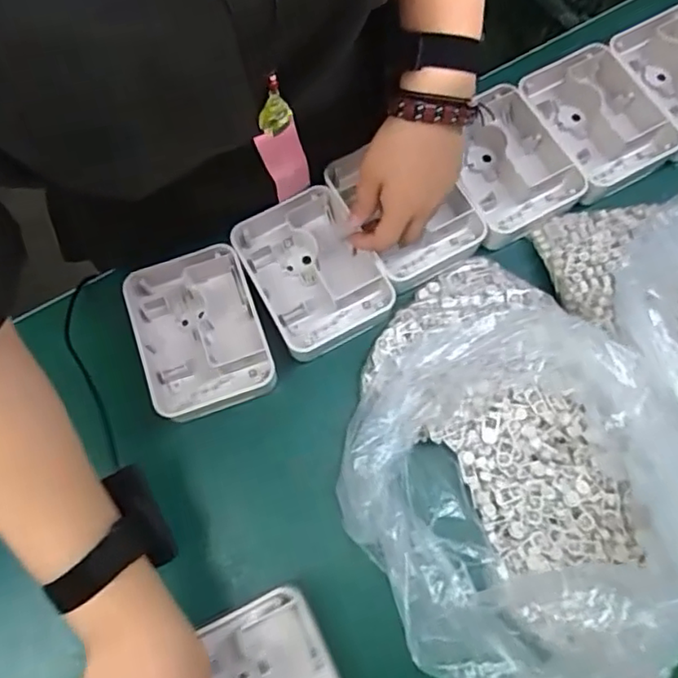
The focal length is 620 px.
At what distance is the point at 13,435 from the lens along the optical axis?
364 mm

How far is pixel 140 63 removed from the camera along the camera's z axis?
244mm

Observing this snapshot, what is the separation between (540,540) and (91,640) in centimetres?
31.5

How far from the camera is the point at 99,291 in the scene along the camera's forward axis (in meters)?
0.54

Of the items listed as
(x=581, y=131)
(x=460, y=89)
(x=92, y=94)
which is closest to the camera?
(x=92, y=94)

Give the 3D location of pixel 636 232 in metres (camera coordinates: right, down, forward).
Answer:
(0.247, -0.089, 0.521)

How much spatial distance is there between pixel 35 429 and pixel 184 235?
0.21m

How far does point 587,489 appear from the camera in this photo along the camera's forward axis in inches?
19.01

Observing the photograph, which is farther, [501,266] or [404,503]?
[501,266]

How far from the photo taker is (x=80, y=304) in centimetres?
52.6

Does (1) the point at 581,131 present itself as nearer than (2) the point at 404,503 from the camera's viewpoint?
No

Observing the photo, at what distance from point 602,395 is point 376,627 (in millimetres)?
242

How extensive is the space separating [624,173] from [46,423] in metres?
0.54

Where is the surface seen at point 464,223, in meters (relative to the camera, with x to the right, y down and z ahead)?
(0.110, -0.102, 0.544)

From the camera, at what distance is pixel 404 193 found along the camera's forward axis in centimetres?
45.5

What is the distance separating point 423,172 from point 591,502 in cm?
27.5

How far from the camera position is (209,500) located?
51.8cm

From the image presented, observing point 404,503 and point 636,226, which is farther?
point 636,226

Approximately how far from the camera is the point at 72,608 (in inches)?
14.54

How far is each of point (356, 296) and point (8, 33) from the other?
35.6 cm

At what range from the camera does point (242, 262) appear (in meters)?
0.51

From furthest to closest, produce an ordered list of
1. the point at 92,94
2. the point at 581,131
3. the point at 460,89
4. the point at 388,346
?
the point at 581,131, the point at 388,346, the point at 460,89, the point at 92,94

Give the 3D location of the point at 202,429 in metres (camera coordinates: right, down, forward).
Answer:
(-0.118, 0.077, 0.533)
